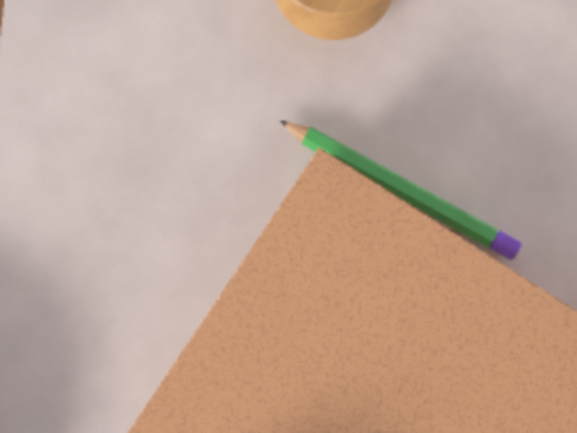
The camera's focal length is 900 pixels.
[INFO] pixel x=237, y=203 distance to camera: 44 centimeters
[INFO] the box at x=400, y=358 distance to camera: 38 centimeters
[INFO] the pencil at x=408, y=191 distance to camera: 43 centimeters
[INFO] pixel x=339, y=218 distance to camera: 40 centimeters
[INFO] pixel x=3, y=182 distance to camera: 45 centimeters
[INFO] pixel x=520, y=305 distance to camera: 38 centimeters
